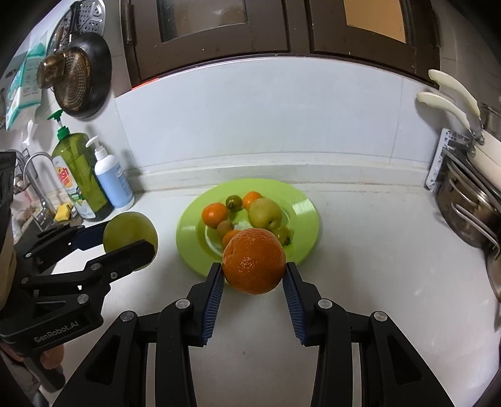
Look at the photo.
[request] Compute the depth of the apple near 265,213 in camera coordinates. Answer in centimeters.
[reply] Around 26.4 centimeters.
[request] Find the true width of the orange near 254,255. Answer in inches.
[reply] Around 1.4 inches.
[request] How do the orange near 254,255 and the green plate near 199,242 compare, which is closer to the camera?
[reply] The orange.
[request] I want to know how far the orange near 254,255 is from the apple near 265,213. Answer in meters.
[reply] Around 0.163 meters.
